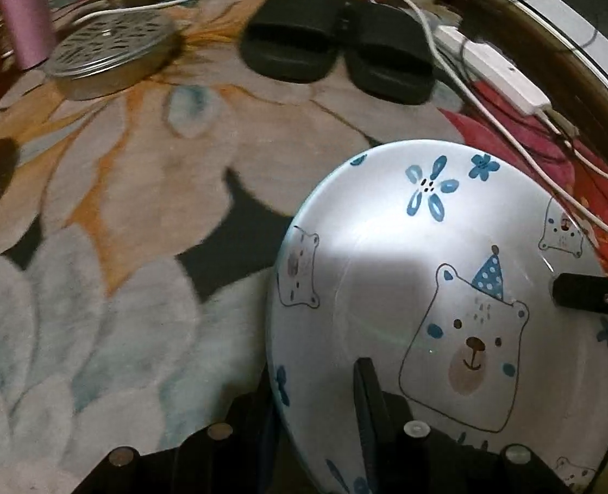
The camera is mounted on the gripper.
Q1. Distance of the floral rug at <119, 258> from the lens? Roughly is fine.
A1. It's 0.18 m away.

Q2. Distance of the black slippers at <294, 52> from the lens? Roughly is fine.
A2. It's 0.28 m away.

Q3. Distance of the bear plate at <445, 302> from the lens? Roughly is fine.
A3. It's 0.14 m away.

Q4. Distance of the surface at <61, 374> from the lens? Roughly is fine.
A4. It's 0.14 m away.

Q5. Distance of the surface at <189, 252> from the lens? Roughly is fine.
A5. It's 0.19 m away.

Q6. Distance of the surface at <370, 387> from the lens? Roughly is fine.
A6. It's 0.09 m away.

